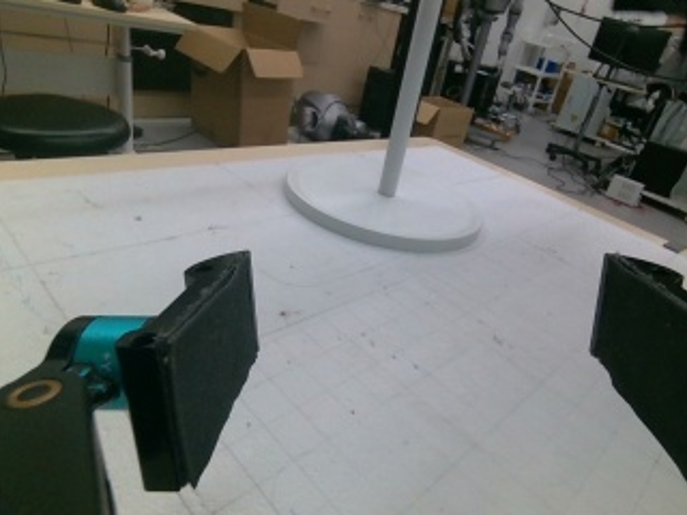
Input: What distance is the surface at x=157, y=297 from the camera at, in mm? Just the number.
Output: 294
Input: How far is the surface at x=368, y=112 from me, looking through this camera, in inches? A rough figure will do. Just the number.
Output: 128
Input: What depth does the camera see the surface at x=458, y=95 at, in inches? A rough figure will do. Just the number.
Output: 140
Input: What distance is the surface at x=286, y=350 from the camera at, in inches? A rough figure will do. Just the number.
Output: 11
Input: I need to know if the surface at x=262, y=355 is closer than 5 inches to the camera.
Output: Nope
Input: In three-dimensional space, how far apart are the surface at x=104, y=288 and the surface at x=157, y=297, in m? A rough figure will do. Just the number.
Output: 0.03
